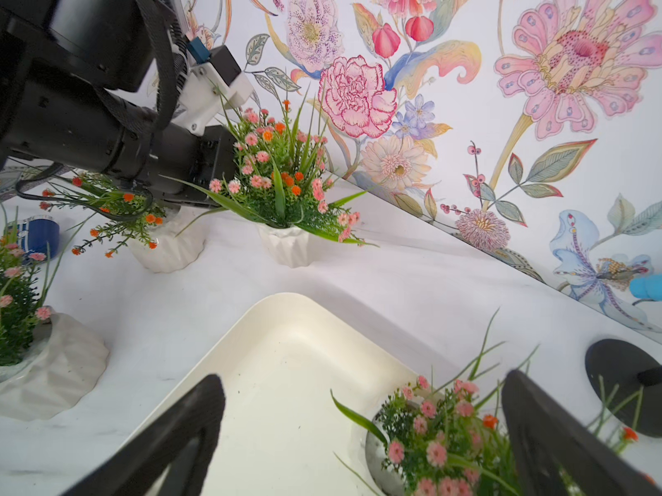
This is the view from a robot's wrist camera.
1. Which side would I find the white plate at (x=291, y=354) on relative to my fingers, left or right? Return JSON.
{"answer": "left"}
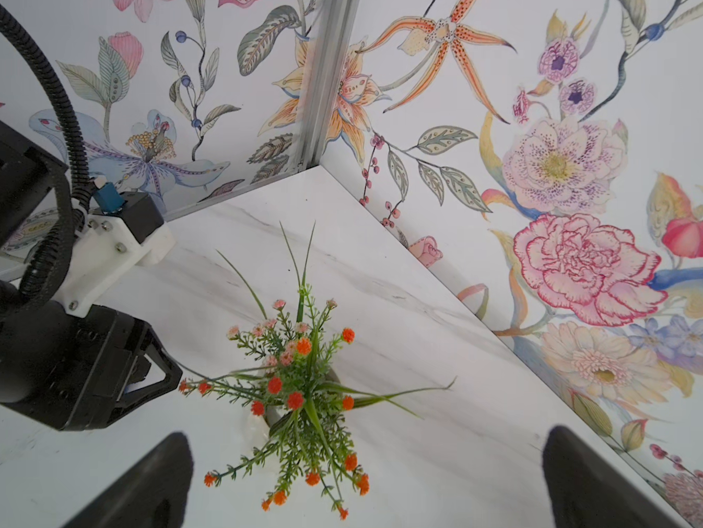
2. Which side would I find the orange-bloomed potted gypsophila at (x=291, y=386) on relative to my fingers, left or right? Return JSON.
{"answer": "left"}
